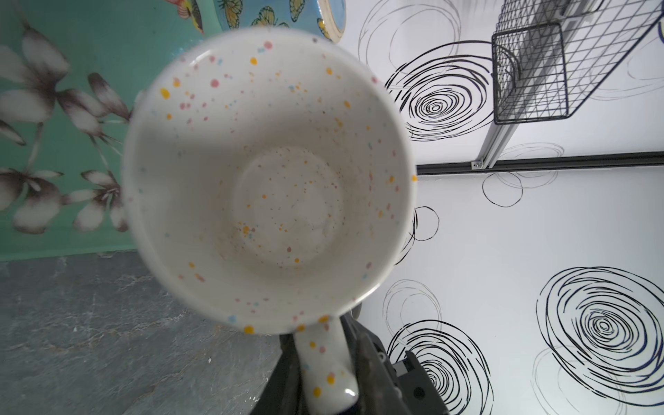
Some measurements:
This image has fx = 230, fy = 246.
In a nearest-first ordering of the handle and the blue butterfly mug by distance from the camera, would placing the blue butterfly mug first be wrong or correct?
A. correct B. wrong
B
Pulled directly away from the camera, would the blue butterfly mug lead the way ahead of the handle?
A. yes B. no
A
